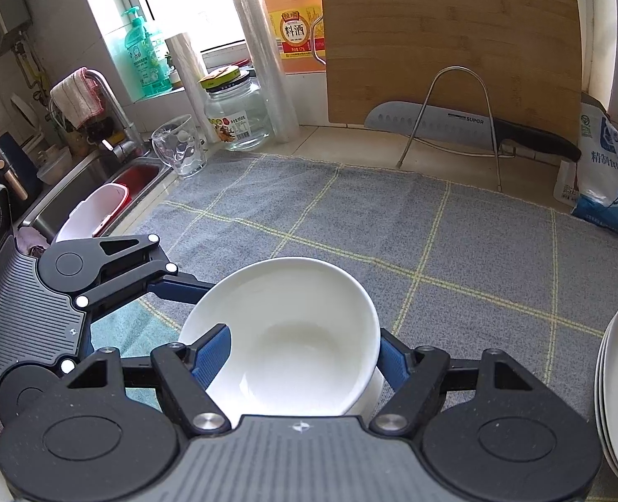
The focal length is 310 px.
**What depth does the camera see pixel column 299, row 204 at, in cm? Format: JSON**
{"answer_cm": 39.6}

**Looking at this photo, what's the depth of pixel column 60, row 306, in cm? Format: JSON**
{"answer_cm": 12.2}

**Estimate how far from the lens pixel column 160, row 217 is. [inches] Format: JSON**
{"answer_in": 17.7}

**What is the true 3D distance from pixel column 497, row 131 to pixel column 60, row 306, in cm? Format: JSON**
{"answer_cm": 44.6}

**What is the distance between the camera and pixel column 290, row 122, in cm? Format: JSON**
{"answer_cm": 50.7}

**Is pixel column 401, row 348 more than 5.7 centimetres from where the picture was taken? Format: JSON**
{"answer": true}

